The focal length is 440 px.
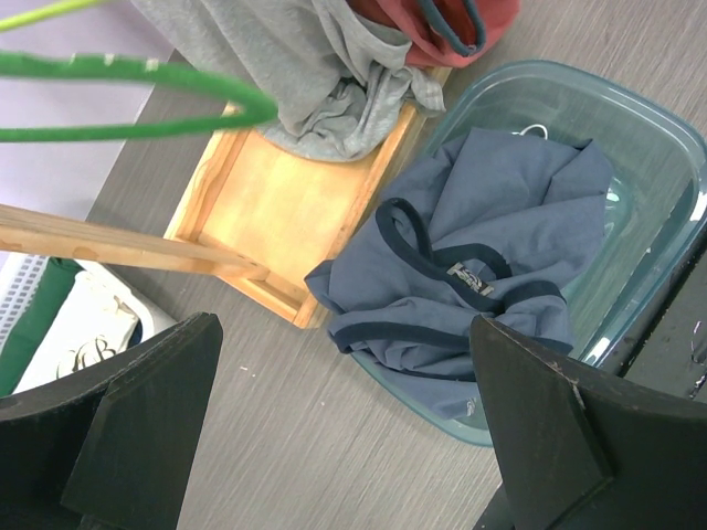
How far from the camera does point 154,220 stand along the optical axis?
64.7 centimetres

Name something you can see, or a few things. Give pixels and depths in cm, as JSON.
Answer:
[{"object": "grey garment", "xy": [298, 66], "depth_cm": 42.2}, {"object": "teal bin", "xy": [663, 122], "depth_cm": 38.5}]

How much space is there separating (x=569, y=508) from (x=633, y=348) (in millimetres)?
447

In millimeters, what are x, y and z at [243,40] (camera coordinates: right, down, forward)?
(-96, -197, 373)

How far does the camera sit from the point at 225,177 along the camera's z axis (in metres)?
0.60

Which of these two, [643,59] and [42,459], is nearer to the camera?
[42,459]

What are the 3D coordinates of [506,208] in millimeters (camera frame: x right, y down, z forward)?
(150, -58, 426)

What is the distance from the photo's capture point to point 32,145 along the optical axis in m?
0.57

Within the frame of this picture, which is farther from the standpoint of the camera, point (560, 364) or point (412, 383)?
point (412, 383)

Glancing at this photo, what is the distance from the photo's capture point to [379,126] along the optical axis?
1.530 feet

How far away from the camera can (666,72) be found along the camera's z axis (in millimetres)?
459

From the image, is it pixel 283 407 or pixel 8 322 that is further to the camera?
pixel 8 322

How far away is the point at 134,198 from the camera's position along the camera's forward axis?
66.3cm

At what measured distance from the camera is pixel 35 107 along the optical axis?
0.55 meters

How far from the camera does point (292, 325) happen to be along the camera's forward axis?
56.3cm

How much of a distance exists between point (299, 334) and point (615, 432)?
1.661ft

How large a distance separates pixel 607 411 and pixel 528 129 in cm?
47.4

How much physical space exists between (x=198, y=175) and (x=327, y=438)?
1.234 feet
